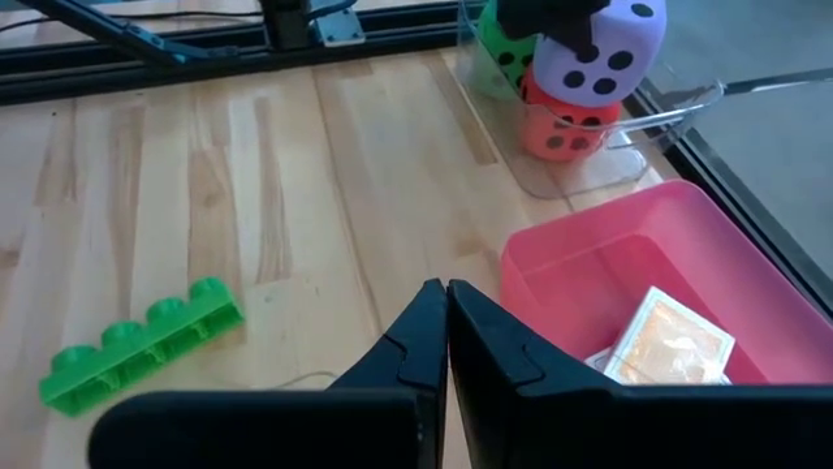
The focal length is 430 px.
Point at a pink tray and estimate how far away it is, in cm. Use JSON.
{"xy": [582, 262], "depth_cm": 38.1}
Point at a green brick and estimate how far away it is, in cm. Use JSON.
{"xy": [94, 371], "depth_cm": 27.9}
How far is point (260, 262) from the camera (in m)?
0.365
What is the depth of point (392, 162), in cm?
43.7
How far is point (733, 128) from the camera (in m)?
1.823
